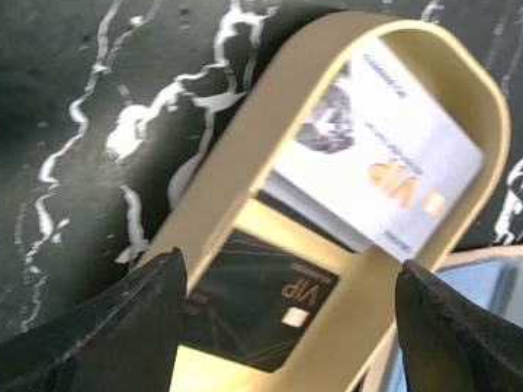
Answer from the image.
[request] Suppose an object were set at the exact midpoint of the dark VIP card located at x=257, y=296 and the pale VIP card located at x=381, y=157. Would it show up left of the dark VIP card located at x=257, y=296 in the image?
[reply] No.
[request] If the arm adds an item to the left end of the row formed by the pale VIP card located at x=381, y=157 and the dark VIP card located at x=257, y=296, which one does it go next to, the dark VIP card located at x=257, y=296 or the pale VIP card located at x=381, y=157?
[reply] The dark VIP card.
